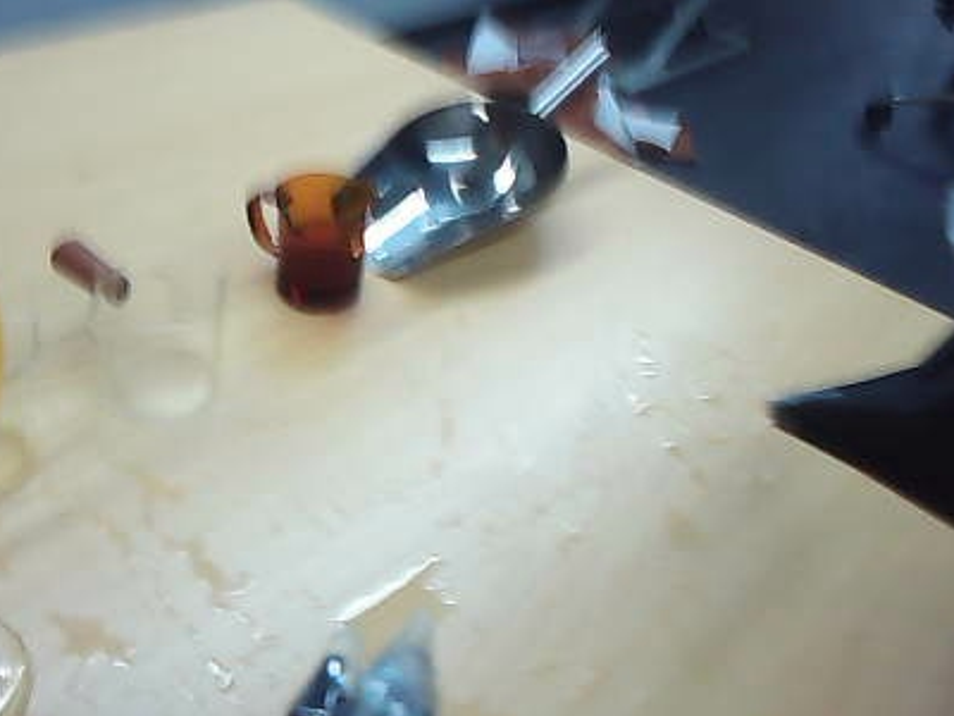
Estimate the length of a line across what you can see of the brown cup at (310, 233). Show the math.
Physical size ≈ 7.6 cm
Edge pixels: (310, 175), (310, 309)
Size in pixels = 309 - 175 = 134 px
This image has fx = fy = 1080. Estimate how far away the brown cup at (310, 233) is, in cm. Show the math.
Distance = focal length * physical size / size in pixels = 1080 * 7.6 / 134 = 61.3 cm
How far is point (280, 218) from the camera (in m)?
0.596
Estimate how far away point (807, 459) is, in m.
0.559
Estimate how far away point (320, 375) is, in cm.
56.0
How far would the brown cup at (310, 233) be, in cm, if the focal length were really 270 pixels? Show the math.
Distance = focal length * physical size / size in pixels = 270 * 7.6 / 134 = 15.3 cm
